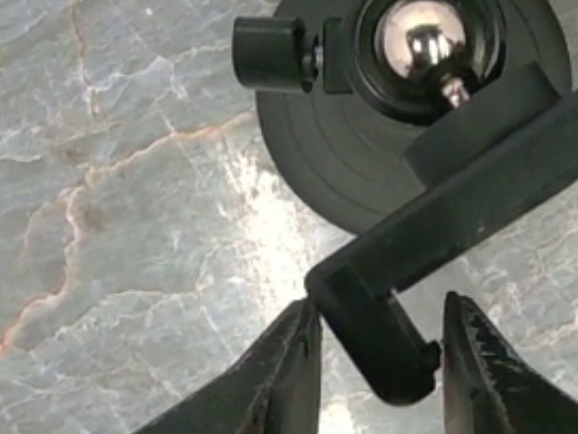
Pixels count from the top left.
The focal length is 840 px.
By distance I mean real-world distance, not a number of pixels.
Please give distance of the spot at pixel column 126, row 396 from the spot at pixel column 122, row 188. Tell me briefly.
Close to 0.081 m.
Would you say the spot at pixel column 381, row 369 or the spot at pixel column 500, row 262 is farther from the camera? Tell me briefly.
That would be the spot at pixel column 500, row 262.
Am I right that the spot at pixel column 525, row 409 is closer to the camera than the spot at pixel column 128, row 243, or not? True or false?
true
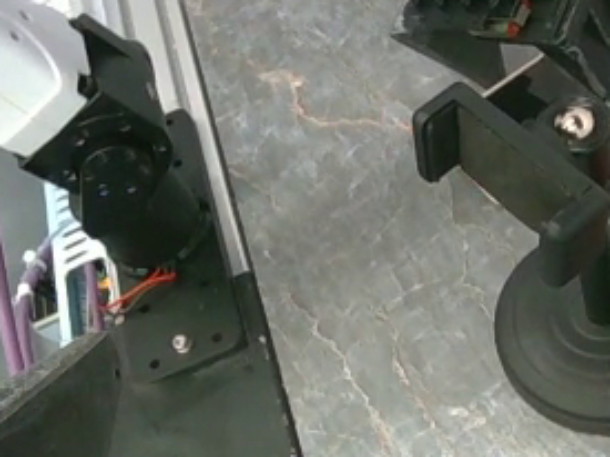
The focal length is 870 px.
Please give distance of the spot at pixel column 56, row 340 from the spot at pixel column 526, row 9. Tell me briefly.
Close to 0.350 m.
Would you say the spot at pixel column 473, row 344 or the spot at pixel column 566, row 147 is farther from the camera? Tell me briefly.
That would be the spot at pixel column 473, row 344.
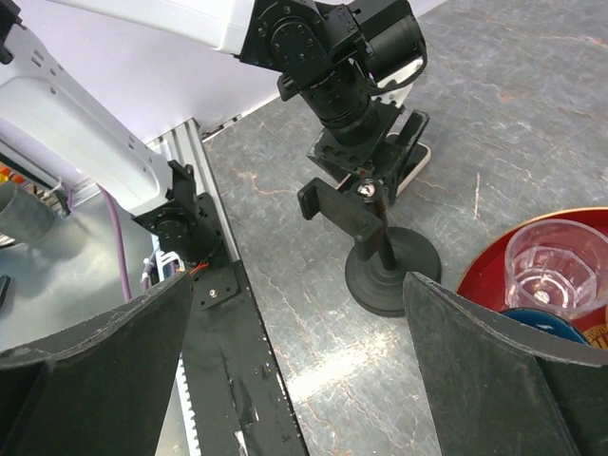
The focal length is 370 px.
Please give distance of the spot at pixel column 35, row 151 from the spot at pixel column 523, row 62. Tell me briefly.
Close to 0.820 m.
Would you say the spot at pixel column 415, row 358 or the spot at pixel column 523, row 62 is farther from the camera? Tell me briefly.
That would be the spot at pixel column 523, row 62.
